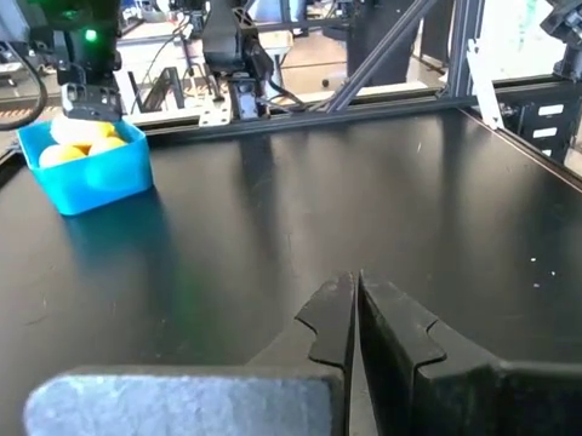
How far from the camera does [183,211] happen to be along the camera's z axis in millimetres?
447

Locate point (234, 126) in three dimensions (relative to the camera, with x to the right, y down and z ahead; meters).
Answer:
(-0.086, -0.142, 0.620)

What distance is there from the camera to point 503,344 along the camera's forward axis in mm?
252

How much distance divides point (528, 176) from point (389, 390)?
1.473 feet

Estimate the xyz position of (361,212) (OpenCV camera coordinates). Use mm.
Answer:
(75, -6, 406)

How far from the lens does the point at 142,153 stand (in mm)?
470

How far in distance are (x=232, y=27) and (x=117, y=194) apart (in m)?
0.275

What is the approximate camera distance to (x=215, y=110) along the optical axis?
2.210ft

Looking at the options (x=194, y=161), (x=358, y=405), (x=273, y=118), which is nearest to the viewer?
(x=358, y=405)

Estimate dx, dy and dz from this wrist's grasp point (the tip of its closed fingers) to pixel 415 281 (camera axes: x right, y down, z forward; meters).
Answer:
(0.083, 0.032, 0.205)

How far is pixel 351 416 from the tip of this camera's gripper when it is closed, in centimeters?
15.2

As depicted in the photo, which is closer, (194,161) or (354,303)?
(354,303)

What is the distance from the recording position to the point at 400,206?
1.336 feet

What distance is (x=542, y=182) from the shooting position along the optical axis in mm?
416

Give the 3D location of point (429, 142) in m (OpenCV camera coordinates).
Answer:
(0.194, -0.106, 0.534)

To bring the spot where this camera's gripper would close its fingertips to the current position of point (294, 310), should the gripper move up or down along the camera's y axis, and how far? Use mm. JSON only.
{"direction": "down", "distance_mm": 51}

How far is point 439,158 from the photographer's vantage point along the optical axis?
489mm

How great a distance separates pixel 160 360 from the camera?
0.277 m

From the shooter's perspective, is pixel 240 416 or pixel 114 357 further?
pixel 114 357

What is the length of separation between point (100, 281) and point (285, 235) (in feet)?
0.556

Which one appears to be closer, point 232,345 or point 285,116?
point 232,345

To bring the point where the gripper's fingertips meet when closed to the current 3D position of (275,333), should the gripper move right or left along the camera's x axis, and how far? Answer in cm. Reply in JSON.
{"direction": "left", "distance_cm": 3.0}

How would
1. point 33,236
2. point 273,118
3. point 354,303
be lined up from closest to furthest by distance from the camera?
1. point 354,303
2. point 33,236
3. point 273,118

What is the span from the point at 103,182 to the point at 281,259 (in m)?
0.238

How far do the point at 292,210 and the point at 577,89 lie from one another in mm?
568

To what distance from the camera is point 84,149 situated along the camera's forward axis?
48.2cm

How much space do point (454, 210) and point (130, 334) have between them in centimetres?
31.5
